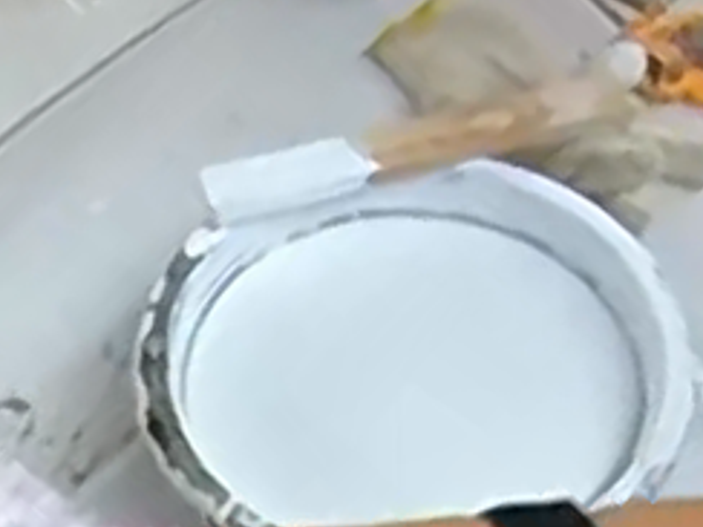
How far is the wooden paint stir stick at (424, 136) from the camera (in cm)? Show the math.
Edges: (209, 207), (645, 74)
True size: about 20.6 cm
Apparent size = sqrt((645 - 209)^2 + (207 - 74)^2) = 456 px
Focal length: about 1670 px
Distance = focal length * true size / apparent size = 1670 * 20.6 / 456 = 75.4 cm
